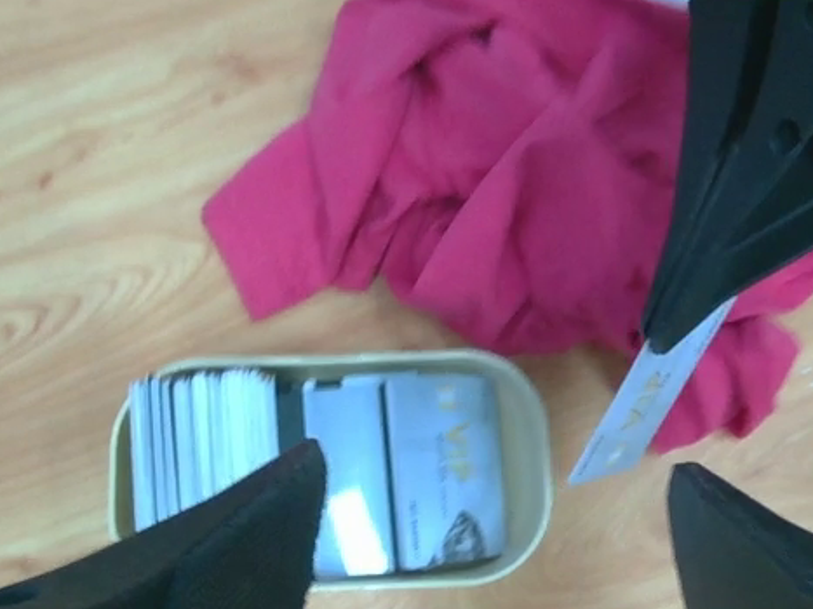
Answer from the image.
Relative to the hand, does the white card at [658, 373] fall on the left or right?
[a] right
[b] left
[a]
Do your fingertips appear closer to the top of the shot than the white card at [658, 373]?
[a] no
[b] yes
[a]
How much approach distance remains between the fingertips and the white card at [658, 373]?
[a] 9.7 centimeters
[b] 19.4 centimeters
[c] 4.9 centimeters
[a]
